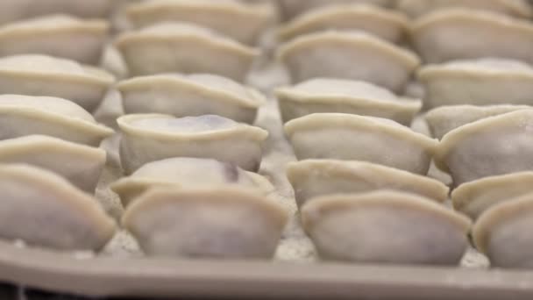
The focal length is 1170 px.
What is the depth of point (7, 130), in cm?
56.8
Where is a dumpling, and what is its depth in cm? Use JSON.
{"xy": [386, 229], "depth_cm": 50.3}
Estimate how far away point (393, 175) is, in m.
0.53
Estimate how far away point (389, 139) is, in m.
0.57
